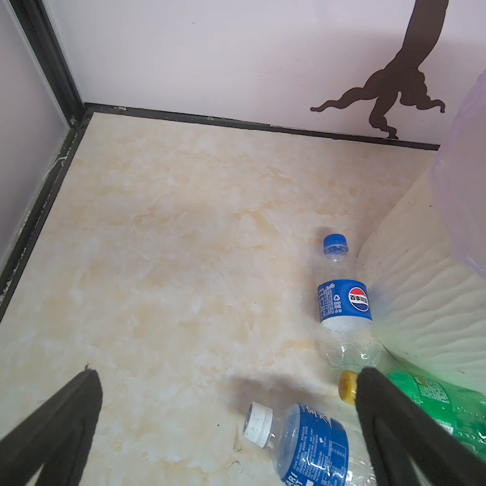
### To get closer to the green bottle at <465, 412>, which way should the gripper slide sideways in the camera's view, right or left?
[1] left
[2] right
2

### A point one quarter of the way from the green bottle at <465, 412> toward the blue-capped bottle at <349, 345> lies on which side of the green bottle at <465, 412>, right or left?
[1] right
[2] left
2

